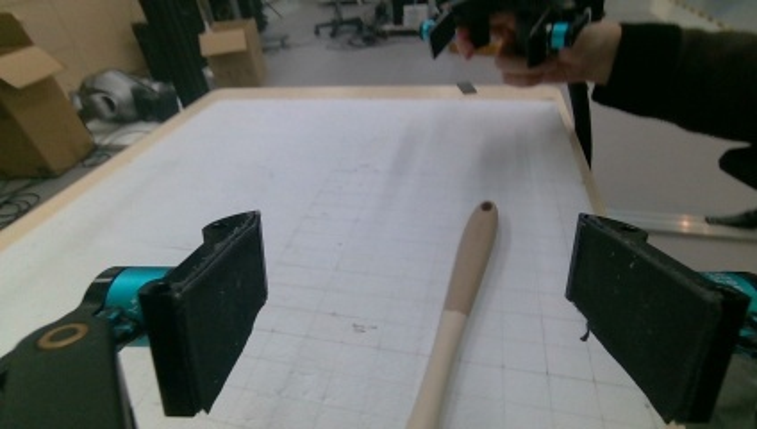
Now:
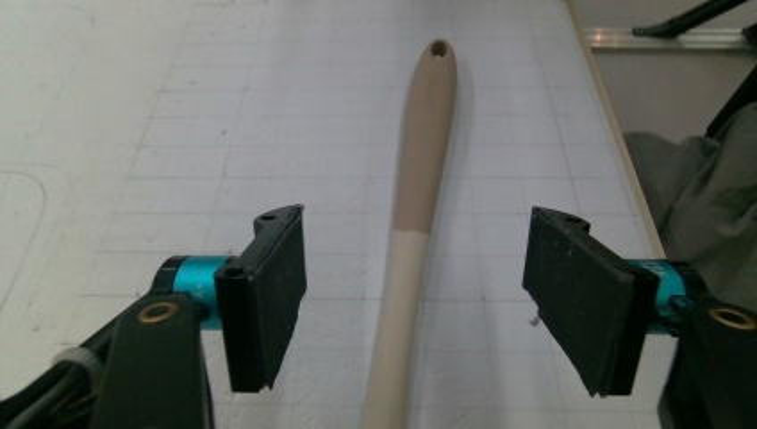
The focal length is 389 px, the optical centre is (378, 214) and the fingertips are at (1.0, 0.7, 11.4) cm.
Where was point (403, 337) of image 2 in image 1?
[442, 380]
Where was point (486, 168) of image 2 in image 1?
[514, 284]
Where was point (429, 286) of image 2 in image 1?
[465, 352]
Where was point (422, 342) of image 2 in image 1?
[456, 388]
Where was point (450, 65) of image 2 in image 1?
[494, 216]
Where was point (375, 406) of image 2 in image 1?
[416, 424]
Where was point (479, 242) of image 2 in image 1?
[504, 329]
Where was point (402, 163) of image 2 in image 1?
[454, 271]
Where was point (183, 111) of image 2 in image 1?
[316, 229]
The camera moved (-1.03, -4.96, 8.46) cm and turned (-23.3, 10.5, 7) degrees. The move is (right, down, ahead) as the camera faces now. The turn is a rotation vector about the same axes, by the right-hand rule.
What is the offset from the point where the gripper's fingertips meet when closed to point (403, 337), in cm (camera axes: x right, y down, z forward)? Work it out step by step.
Match in image 1: (442, 380)
Lens distortion: small
Without the rotation = (442, 380) rotated by (23.3, -10.5, -7) degrees = (376, 208)
Parallax in y = 208 − 337 = -129 px
Pixels from centre = 208 − 214 = -6 px
Depth = (focal length × move down − pixels from centre × move ahead) / parallax = (389 × (-4.96) − (-6) × 8.46) / (-129) = (-1929.44 − (-50.76)) / (-129) = -1878.68 / (-129) = 14.6 cm
Right of the camera = (x − centre x) × depth / focal length = (403 − 378) × 14.6 / 389 = 0.9 cm
Down from the camera = (y − centre y) × depth / focal length = (337 − 214) × 14.6 / 389 = 4.6 cm
Offset = (right, down, depth) − fingertips = (0.9, 4.6, 14.6) − (1.0, 0.7, 11.4) = (-0.1, 3.9, 3.2) cm
Between the fingers? no
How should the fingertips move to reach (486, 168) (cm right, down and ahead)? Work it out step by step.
Match in image 1: (514, 284)
Lens distortion: small
Without the rotation = (514, 284) rotated by (23.3, -10.5, -7) degrees = (437, 111)
Parallax in y = 111 − 168 = -57 px
Pixels from centre = 111 − 214 = -103 px
Depth = (focal length × move down − pixels from centre × move ahead) / parallax = (389 × (-4.96) − (-103) × 8.46) / (-57) = (-1929.44 − (-871.38)) / (-57) = -1058.06 / (-57) = 18.6 cm
Right of the camera = (x − centre x) × depth / focal length = (486 − 378) × 18.6 / 389 = 5.2 cm
Down from the camera = (y − centre y) × depth / focal length = (168 − 214) × 18.6 / 389 = -2.2 cm
Offset = (right, down, depth) − fingertips = (5.2, -2.2, 18.6) − (1.0, 0.7, 11.4) = (4.2, -2.9, 7.2) cm
Between the fingers? no
